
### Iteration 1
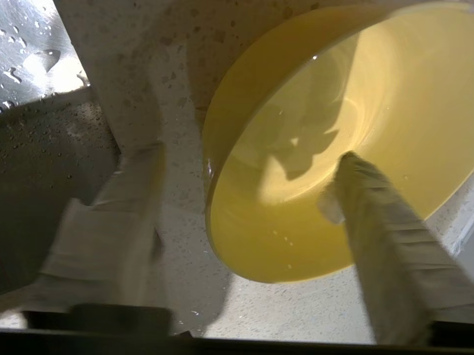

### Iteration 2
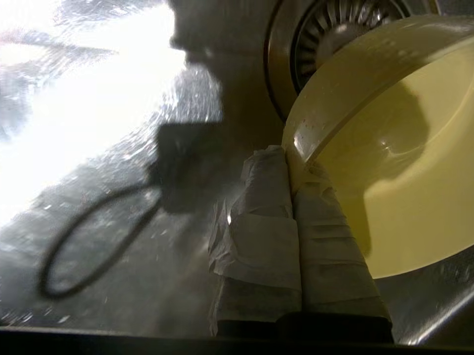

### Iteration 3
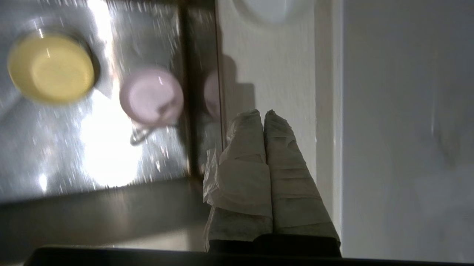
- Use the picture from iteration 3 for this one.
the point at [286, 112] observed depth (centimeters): 38
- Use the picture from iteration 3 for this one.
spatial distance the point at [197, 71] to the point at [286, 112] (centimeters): 18
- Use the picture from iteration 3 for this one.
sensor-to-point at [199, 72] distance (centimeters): 44
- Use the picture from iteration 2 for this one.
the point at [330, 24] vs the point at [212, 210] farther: point at [212, 210]
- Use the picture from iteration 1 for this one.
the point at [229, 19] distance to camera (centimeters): 13
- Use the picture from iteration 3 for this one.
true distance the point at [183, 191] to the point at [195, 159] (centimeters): 8
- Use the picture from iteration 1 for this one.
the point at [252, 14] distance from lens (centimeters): 13
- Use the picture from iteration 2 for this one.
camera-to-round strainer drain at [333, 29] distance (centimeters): 20
